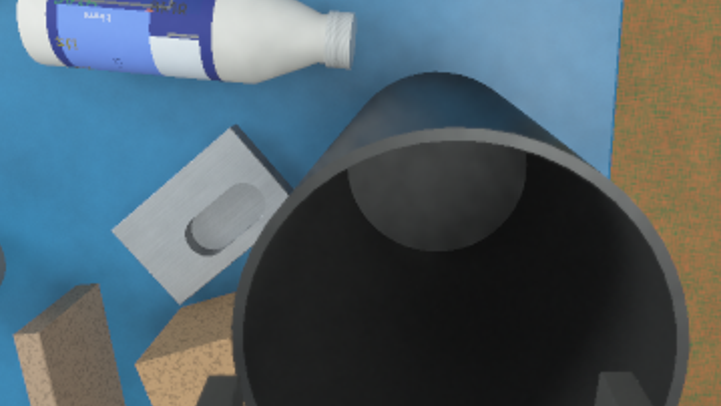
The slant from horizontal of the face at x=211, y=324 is 90 deg.
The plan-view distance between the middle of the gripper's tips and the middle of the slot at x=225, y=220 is 12.1 cm.
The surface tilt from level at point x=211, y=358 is 0 deg.
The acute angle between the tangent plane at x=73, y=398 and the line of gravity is 0 deg.
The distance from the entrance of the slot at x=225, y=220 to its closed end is 1.1 cm.
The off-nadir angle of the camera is 18 deg.
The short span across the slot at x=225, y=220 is 2.6 cm.
